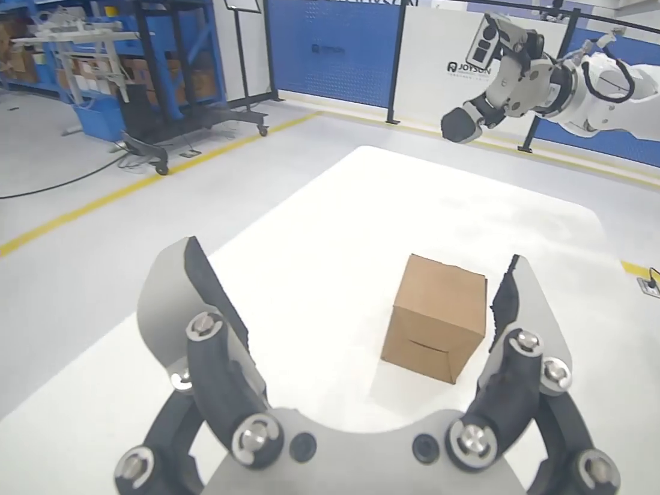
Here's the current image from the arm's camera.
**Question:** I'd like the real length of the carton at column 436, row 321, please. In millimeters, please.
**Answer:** Tip to tip, the carton at column 436, row 321 measures about 110 millimetres.

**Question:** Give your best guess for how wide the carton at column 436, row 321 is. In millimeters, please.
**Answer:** A gripper closing on the carton at column 436, row 321 needs an opening of about 76 millimetres.

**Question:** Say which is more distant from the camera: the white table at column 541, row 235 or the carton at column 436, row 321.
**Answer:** Of the white table at column 541, row 235 and the carton at column 436, row 321, the one with the larger depth is the white table.

